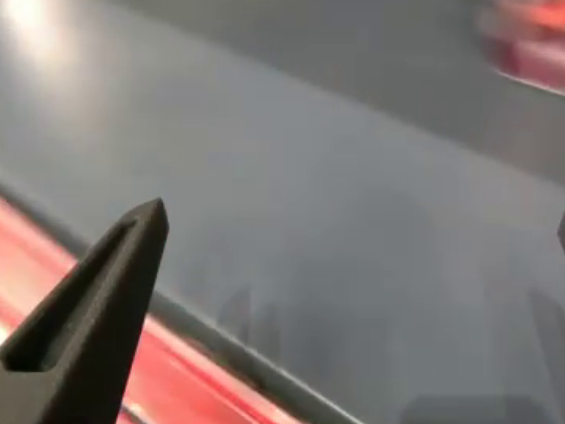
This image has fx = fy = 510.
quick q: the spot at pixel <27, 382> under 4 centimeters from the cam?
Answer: no
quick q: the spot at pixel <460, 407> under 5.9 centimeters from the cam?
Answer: no
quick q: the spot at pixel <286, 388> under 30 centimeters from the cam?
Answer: yes
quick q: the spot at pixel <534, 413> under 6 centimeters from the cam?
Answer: no
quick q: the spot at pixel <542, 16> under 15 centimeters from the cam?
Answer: no
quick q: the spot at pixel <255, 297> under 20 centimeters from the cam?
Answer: yes
